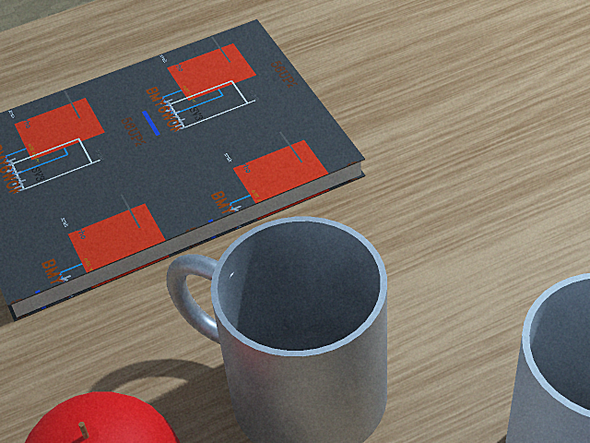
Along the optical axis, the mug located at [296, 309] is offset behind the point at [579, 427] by 13.8 cm.
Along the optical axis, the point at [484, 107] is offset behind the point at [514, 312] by 10.4 cm.
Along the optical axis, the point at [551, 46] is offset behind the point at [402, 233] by 9.7 cm.
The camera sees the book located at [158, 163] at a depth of 67.2 cm.
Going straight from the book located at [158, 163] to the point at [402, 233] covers 15.1 cm.
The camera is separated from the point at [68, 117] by 70.3 cm.
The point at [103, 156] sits 67.9 cm from the camera.
